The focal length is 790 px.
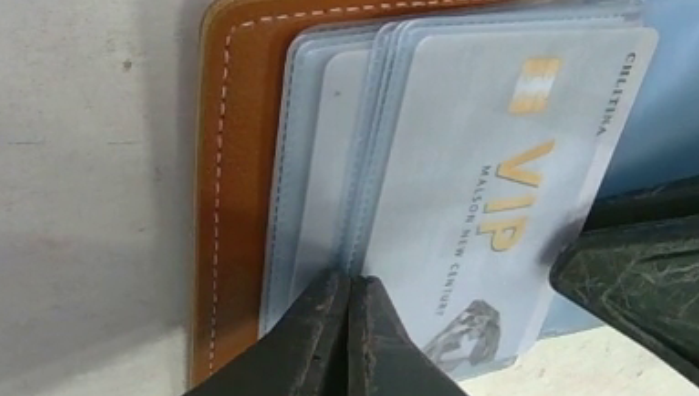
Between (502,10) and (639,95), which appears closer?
(502,10)

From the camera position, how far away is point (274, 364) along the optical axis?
0.318 feet

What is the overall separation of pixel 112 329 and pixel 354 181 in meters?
0.050

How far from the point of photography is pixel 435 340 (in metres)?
0.173

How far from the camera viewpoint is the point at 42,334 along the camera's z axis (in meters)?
0.133

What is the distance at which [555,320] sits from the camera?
195mm

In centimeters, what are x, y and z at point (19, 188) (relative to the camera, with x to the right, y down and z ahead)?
(-4.8, -0.1, 11.7)

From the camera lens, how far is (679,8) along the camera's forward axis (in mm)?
159

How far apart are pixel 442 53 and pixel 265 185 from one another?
0.119ft

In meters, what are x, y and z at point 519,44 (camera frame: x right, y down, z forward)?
(0.029, -0.026, 0.134)

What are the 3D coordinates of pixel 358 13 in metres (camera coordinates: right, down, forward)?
(0.002, -0.029, 0.125)

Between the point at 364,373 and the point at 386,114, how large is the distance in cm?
5.0

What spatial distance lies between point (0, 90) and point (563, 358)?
181mm

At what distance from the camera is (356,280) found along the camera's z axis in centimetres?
13.7

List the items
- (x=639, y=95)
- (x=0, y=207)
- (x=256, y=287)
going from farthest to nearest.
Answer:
(x=639, y=95)
(x=256, y=287)
(x=0, y=207)

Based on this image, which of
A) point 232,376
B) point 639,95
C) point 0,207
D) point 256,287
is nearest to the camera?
point 232,376

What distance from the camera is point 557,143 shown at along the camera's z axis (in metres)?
0.152

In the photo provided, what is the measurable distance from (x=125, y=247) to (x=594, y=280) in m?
0.095

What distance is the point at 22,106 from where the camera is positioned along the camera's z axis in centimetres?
11.1

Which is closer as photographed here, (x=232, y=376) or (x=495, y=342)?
(x=232, y=376)

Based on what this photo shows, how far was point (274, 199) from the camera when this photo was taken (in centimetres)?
13.3
